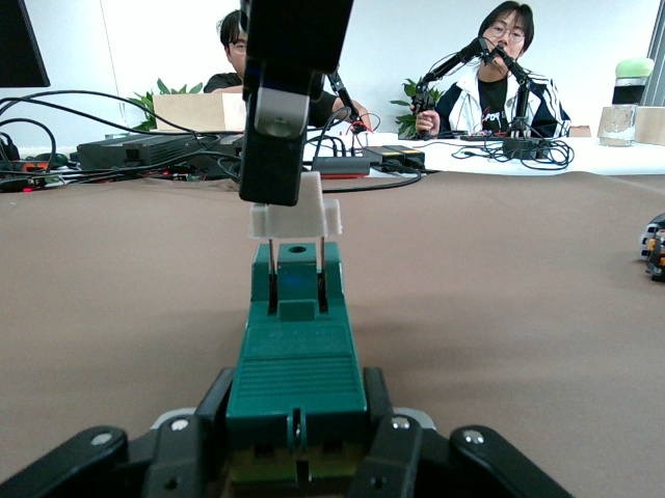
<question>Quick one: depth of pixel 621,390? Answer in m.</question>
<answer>0.170 m</answer>
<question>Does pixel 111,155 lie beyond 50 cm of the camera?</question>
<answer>yes</answer>
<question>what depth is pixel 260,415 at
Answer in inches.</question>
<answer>4.8 in</answer>
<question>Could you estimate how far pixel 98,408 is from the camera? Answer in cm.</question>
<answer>16.5 cm</answer>
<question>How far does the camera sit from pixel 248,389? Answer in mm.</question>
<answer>131 mm</answer>
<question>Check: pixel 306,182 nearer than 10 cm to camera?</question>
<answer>no</answer>
